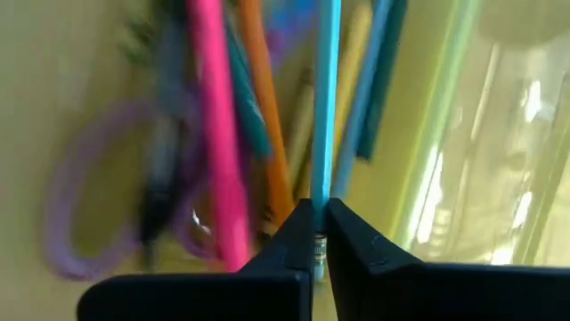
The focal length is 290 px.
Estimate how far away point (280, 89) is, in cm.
12.9
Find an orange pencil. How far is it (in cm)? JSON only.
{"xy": [281, 204], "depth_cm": 12.1}
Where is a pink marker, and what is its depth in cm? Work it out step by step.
Pixel: (210, 26)
Edges: (206, 136), (236, 132)
Size in pixels = sqrt((236 - 206)^2 + (136 - 132)^2) = 30 px
Actual size: about 1.1 cm
Distance from the camera = focal length * actual size / size in pixels = 290 * 1.1 / 30 = 10.6 cm
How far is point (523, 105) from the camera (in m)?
0.175
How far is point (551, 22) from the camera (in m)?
0.172
